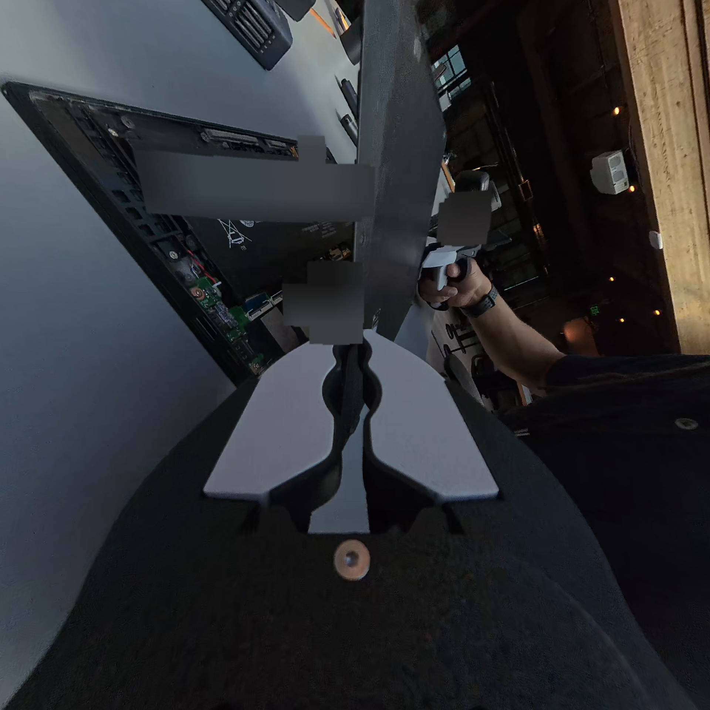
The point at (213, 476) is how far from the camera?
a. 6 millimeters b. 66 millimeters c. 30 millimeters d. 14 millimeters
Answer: b
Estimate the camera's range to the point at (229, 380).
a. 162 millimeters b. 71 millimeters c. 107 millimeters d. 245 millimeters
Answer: a
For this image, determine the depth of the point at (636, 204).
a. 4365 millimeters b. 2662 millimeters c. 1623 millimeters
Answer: a
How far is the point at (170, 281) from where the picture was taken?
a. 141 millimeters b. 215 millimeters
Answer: a
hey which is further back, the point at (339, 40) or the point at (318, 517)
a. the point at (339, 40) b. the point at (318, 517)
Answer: a
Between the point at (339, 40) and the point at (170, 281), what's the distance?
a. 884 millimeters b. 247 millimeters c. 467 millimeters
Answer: a
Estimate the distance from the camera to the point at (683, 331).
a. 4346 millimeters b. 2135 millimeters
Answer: a
